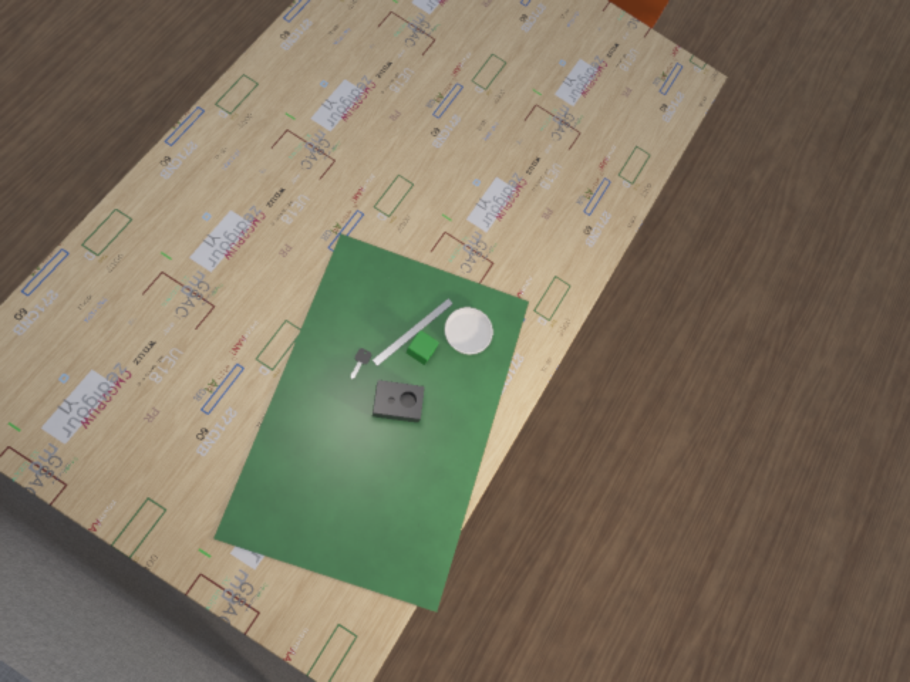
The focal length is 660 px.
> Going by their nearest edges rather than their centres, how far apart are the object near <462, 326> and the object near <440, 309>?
0.018 m.
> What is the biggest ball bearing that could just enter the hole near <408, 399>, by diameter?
0.030 m.
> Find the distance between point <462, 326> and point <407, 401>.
0.183 m.
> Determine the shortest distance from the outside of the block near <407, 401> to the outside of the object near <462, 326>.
0.098 m.
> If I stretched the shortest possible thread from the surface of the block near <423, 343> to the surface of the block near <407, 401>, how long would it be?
0.048 m.
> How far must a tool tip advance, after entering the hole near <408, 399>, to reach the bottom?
0.027 m.
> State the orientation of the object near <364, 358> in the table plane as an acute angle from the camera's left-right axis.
65°.
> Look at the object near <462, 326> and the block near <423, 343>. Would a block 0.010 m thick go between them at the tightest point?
Yes.
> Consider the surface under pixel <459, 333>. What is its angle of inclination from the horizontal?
0°.
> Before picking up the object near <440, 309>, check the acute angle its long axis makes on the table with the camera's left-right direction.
43°.
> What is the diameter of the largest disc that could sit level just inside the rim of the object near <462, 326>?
0.087 m.
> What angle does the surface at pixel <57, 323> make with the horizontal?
0°.
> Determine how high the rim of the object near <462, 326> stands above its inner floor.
0.015 m.
